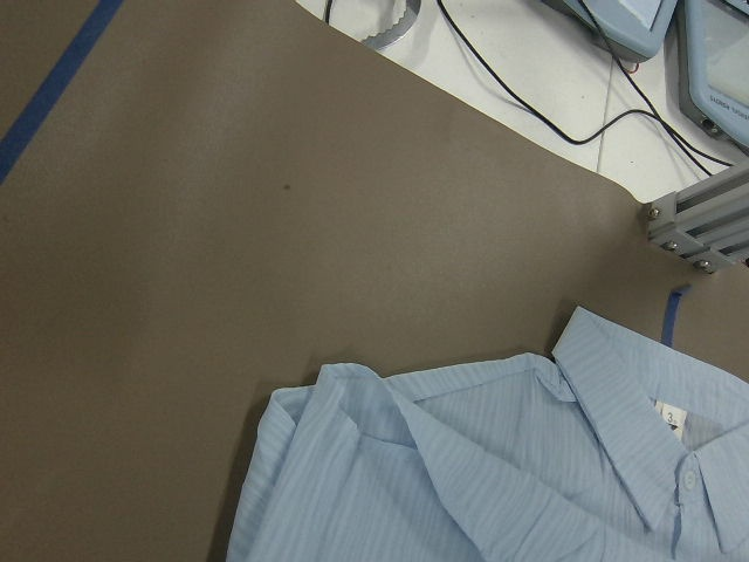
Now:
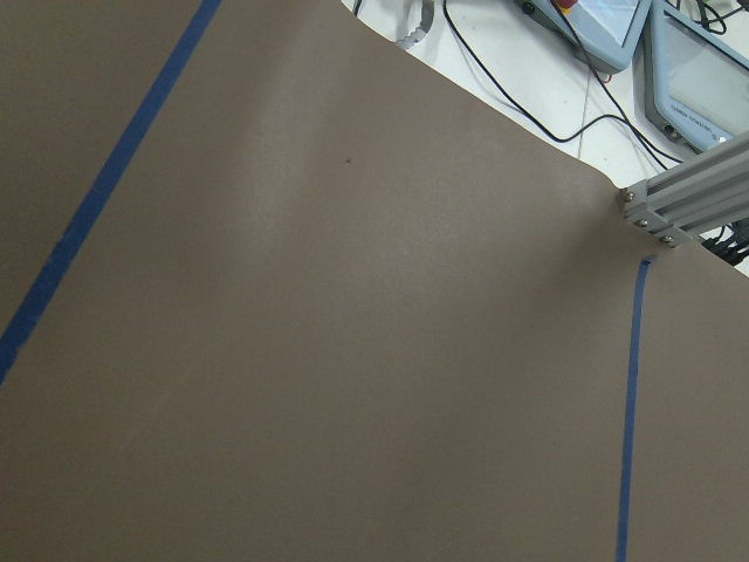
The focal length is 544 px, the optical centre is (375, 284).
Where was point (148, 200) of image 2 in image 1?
[9, 252]
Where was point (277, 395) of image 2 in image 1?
[175, 499]
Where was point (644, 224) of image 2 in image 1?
[673, 247]
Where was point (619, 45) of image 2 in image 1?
[647, 28]
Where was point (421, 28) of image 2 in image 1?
[406, 20]
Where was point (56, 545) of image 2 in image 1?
out of view
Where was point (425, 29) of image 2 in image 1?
[410, 21]
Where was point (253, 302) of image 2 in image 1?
[147, 377]
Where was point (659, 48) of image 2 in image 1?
[695, 31]
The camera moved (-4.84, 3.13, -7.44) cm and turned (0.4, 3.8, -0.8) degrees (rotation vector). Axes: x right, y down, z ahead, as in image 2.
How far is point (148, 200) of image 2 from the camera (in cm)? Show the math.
Match in image 1: (9, 252)
Lens distortion: small
Corrected for the turn = (9, 252) rotated by (-0.4, -3.8, 0.8) degrees = (-45, 249)
Disparity in x = -45 - 148 = -193 px
Pixels from centre = -45 - 375 = -420 px
Depth = (focal length · move right - pixels from centre · move ahead) / disparity = (544 · (-4.84) - (-420) · (-7.44)) / (-193) = (-2632.96 - 3124.8) / (-193) = -5757.76 / (-193) = 29.8 cm
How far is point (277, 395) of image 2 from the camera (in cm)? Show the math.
Match in image 1: (175, 499)
Lens distortion: small
Corrected for the turn = (175, 499) rotated by (-0.4, -3.8, 0.8) degrees = (129, 506)
Disparity in x = 129 - 277 = -148 px
Pixels from centre = 129 - 375 = -246 px
Depth = (focal length · move right - pixels from centre · move ahead) / disparity = (544 · (-4.84) - (-246) · (-7.44)) / (-148) = (-2632.96 - 1830.24) / (-148) = -4463.2 / (-148) = 30.2 cm
